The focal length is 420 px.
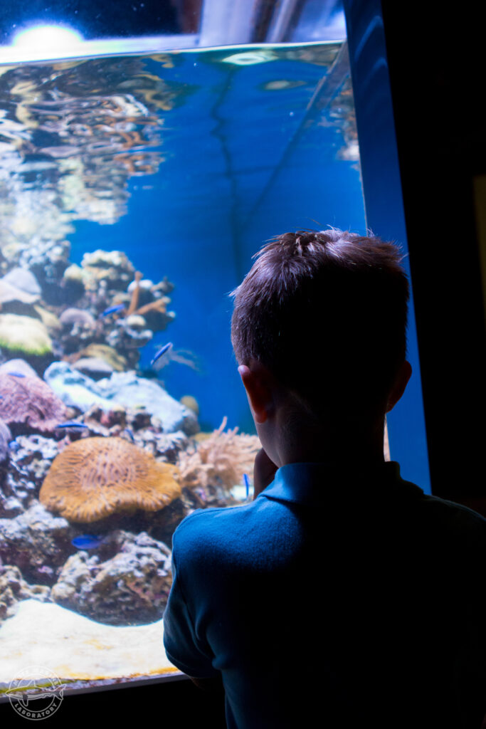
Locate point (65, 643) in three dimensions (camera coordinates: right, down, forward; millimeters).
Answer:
(-1186, 1869, 2834)

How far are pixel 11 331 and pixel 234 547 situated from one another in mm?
4627

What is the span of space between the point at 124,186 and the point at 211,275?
3055 millimetres

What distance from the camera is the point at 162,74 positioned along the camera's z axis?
5125 mm

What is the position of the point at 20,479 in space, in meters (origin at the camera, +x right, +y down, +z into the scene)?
(-2.00, 1.03, 3.81)

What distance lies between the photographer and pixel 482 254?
5.72ft

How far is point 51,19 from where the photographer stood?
3.07 m

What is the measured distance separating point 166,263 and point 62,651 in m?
10.8

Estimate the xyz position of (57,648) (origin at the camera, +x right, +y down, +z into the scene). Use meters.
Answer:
(-1.20, 1.84, 2.75)

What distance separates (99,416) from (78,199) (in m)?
7.07

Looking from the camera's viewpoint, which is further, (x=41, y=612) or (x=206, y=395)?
(x=206, y=395)

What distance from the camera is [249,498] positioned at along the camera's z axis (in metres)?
4.62

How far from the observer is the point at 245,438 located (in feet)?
18.9

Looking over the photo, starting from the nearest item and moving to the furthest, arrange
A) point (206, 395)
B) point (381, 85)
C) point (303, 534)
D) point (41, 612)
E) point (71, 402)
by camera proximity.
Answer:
point (303, 534), point (381, 85), point (41, 612), point (71, 402), point (206, 395)

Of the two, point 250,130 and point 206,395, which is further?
point 206,395

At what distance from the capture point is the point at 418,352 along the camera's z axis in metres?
1.74

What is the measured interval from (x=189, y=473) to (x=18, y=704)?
300 cm

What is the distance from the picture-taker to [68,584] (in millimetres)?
3434

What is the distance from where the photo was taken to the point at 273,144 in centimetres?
834

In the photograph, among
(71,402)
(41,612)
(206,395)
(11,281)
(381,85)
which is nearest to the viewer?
(381,85)

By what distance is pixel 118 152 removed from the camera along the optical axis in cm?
799

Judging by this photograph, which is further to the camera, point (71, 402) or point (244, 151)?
point (244, 151)

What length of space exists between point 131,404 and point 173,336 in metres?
3.58
